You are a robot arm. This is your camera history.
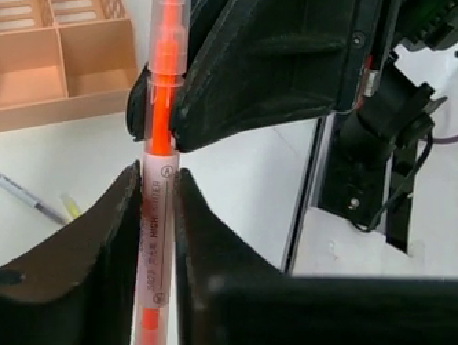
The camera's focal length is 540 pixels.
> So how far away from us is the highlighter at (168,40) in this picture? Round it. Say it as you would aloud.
fourteen centimetres
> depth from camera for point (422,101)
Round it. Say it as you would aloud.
fifty-three centimetres
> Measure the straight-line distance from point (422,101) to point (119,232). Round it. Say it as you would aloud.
forty-eight centimetres
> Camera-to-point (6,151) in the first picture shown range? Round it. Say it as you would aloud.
fifty-six centimetres
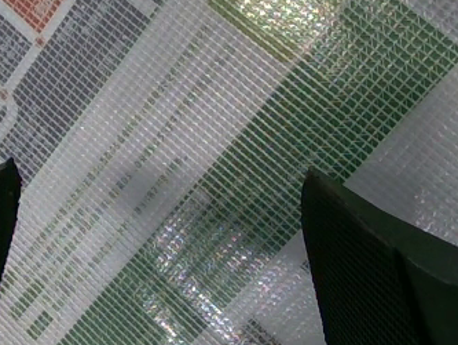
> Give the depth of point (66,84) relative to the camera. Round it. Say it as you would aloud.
twenty centimetres
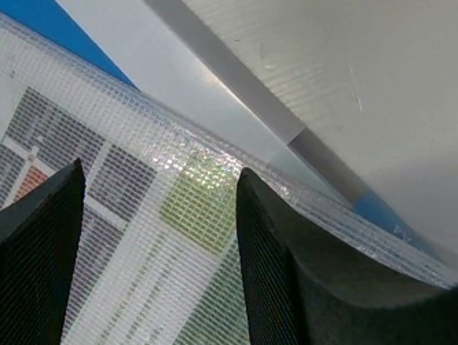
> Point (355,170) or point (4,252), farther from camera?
point (355,170)
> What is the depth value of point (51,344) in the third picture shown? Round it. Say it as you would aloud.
twelve centimetres
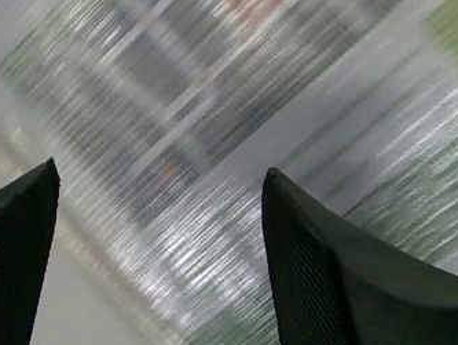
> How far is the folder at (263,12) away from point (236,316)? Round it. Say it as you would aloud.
thirteen centimetres
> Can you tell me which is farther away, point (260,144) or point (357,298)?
point (260,144)
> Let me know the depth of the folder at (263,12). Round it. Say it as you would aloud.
twenty-two centimetres
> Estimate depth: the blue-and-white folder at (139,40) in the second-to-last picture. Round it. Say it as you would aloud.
twenty-eight centimetres
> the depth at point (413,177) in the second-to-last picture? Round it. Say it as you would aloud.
twenty-seven centimetres
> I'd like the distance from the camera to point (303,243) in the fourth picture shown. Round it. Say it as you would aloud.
ten centimetres
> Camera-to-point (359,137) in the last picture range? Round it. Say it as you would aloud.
twenty-three centimetres
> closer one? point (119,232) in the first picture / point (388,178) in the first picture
point (119,232) in the first picture
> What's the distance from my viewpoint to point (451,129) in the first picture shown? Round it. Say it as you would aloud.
seventy-four centimetres
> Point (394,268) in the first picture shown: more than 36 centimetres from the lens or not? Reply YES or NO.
YES
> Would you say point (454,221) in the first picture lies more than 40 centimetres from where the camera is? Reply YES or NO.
YES
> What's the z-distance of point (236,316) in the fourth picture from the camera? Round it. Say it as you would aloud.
twenty-five centimetres
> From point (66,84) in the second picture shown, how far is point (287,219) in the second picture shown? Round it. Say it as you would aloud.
ten centimetres
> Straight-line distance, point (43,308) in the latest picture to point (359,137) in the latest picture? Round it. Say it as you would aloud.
seventeen centimetres
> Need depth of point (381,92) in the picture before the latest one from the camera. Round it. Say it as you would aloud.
twenty-seven centimetres
